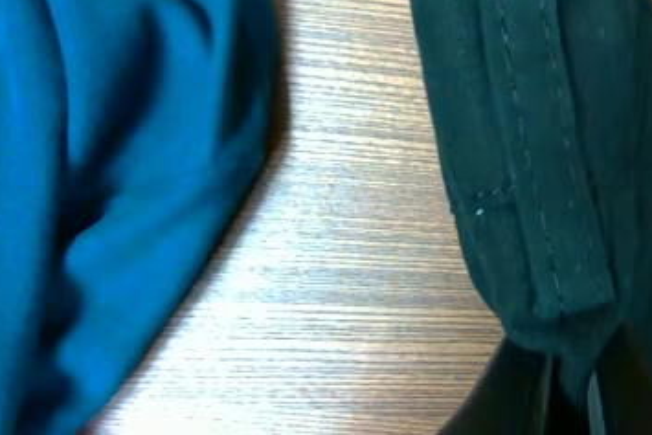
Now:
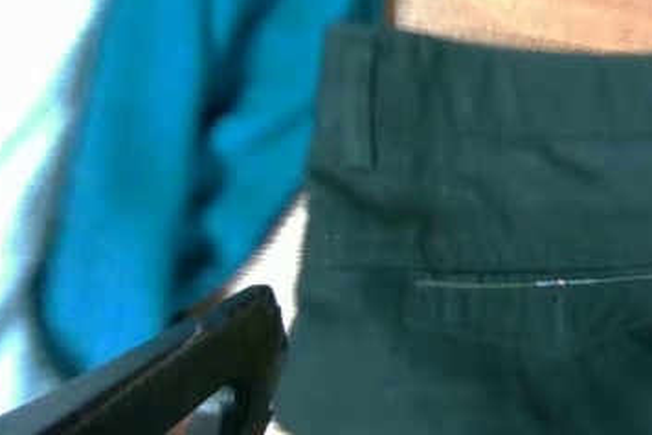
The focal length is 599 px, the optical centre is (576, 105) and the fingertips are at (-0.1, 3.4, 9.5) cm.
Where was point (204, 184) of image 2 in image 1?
[57, 314]
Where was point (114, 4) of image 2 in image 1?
out of view
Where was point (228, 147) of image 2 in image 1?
[81, 269]
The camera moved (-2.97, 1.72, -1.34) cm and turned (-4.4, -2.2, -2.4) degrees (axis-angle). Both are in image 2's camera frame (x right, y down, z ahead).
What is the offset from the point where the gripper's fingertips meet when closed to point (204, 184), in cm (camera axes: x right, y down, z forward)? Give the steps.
Same point in image 1: (57, 314)
Lens distortion: small
With the camera's turn undone = (57, 314) rotated by (4.4, 2.2, 2.4) degrees = (100, 238)
Disparity in x = 100 - 204 = -104 px
Pixels from centre = 100 - 576 = -476 px
Depth = (focal length * move right - pixels from centre * move ahead) / disparity = (599 * (-2.97) - (-476) * (-1.34)) / (-104) = (-1779.03 - 637.84) / (-104) = -2416.87 / (-104) = 23.2 cm
Right of the camera = (x - centre x) * depth / focal length = (204 - 576) * 23.2 / 599 = -14.4 cm
Down from the camera = (y - centre y) * depth / focal length = (184 - 105) * 23.2 / 599 = 3.1 cm
Offset = (right, down, depth) - fingertips = (-14.4, 3.1, 23.2) - (-0.1, 3.4, 9.5) = (-14.3, -0.3, 13.7) cm
Would the fingertips close on that exact spot? no
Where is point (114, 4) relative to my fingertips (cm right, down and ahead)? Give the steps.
Same point in image 1: out of view, so can't triangulate
Depth by eye: about 21.4 cm
Right of the camera: about -16.7 cm
Down from the camera: about -3.7 cm
Offset = (right, down, depth) - fingertips = (-16.7, -3.7, 21.4) - (-0.1, 3.4, 9.5) = (-16.6, -7.1, 11.9) cm
Would the fingertips close on that exact spot? no
